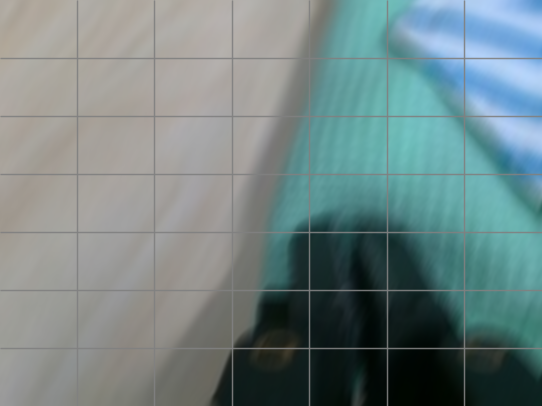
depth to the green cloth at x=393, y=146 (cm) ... 10
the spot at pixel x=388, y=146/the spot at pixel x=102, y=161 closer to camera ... spot at pixel x=388, y=146
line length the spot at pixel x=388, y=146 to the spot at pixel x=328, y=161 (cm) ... 1
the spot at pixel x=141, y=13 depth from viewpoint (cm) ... 14
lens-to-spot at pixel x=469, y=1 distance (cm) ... 13
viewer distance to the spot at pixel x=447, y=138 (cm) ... 10
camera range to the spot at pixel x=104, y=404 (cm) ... 11
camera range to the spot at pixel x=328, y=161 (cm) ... 10
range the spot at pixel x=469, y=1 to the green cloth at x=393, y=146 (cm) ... 5
